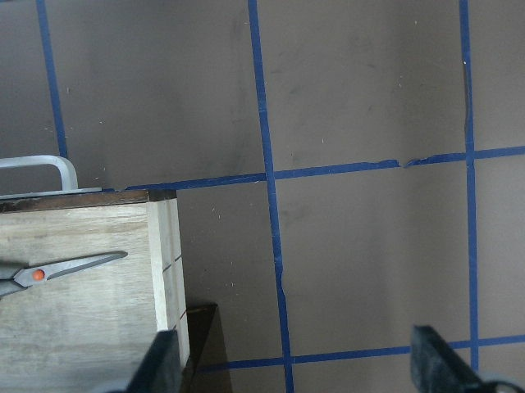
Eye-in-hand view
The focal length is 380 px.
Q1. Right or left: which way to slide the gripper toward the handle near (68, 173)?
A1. left

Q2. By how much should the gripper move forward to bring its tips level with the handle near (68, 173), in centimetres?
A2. 16

